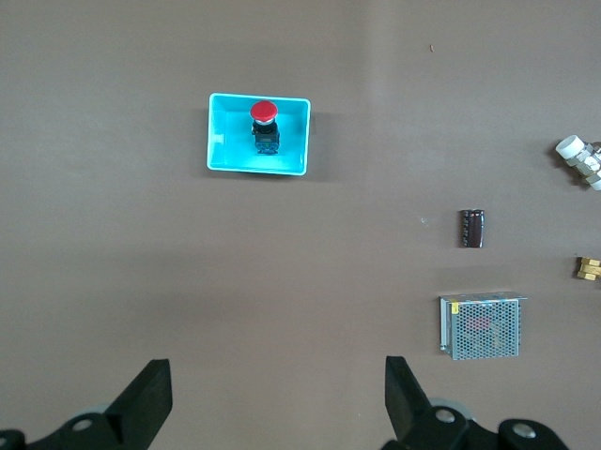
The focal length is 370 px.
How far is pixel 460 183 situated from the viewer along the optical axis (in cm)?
59.7

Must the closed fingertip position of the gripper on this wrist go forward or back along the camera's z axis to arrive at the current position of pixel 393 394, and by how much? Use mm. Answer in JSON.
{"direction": "back", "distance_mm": 30}

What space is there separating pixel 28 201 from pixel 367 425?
2.282 ft

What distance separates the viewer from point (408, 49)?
0.57m

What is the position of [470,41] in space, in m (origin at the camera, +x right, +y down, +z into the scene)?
(0.264, -0.298, 0.572)

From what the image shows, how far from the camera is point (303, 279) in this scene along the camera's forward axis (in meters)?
0.61

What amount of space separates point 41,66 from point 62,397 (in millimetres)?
561

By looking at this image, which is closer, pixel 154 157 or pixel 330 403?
pixel 154 157

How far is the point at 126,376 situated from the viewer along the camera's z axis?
630 millimetres

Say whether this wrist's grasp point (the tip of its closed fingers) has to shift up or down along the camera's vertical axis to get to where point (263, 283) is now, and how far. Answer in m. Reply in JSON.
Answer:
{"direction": "down", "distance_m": 0.030}

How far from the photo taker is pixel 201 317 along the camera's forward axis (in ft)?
2.04

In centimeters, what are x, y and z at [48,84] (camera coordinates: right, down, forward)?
(-40.8, -23.1, 57.7)

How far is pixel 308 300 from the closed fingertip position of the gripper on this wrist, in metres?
0.46

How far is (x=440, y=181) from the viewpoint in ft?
1.96

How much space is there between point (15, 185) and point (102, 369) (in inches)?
13.54

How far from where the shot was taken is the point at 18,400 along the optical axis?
63.3cm

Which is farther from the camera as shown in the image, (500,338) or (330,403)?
(330,403)

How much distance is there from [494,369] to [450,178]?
0.35 metres

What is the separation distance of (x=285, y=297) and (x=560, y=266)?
47.1cm

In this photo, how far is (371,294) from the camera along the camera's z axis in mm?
618

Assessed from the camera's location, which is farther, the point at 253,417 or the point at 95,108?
the point at 253,417

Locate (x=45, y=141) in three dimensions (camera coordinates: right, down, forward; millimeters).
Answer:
(-420, -144, 587)

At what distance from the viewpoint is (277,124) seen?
1.917 feet

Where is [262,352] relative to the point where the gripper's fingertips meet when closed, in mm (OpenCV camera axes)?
(-60, 150, 463)

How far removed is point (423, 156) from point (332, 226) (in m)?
0.19
